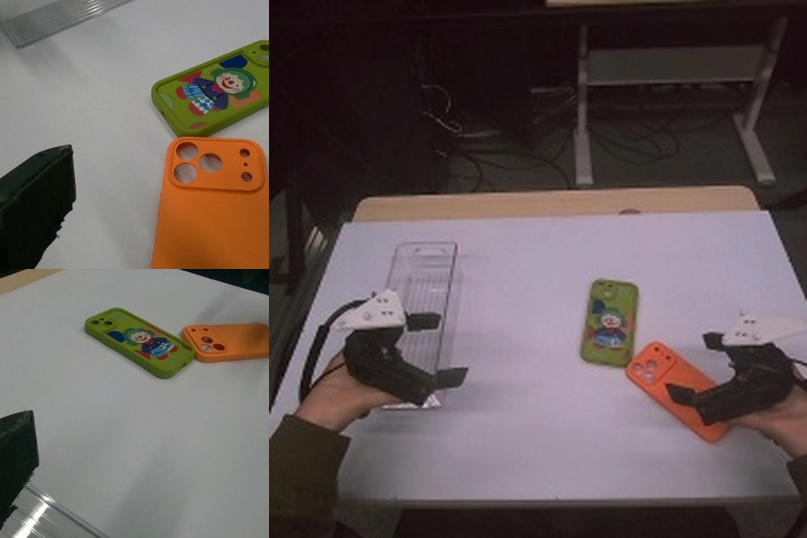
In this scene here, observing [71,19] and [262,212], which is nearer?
[262,212]

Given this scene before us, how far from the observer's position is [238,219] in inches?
5.81

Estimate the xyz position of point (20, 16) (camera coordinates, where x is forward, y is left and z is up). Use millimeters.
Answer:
(411, 177, 187)

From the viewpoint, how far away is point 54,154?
0.082 meters

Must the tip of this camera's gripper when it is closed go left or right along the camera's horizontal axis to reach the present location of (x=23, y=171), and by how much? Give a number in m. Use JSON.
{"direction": "left", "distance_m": 0.056}

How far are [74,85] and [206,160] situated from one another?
17.2cm

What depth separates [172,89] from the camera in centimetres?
23.2

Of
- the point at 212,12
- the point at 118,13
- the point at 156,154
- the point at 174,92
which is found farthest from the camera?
the point at 118,13

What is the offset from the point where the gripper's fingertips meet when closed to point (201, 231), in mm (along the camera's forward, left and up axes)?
(39, -17, -53)

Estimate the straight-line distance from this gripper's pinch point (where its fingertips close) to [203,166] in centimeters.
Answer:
7.7

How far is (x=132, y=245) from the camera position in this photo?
16.4 centimetres

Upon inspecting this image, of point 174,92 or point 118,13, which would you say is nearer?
point 174,92

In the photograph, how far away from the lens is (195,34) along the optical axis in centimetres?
30.0

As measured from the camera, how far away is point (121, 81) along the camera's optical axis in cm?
27.0

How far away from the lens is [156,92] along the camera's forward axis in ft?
0.759

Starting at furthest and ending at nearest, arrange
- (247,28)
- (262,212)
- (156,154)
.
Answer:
1. (247,28)
2. (156,154)
3. (262,212)

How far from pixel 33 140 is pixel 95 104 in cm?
6.7

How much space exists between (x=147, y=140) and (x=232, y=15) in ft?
0.755

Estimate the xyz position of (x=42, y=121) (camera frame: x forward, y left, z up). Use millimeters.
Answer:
(255, 89, 13)

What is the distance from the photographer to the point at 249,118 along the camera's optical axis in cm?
20.6

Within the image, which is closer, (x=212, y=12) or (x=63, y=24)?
(x=212, y=12)

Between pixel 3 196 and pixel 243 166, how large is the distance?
0.499ft

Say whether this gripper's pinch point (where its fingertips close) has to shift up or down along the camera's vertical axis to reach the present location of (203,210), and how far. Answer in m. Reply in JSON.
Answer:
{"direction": "down", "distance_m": 0.042}

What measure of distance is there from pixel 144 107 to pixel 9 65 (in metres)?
0.196

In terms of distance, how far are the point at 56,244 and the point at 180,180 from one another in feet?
0.320

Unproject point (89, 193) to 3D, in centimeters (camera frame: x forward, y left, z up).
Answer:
(19.6, 3.4, -4.6)

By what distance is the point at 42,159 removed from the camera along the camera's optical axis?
80 millimetres
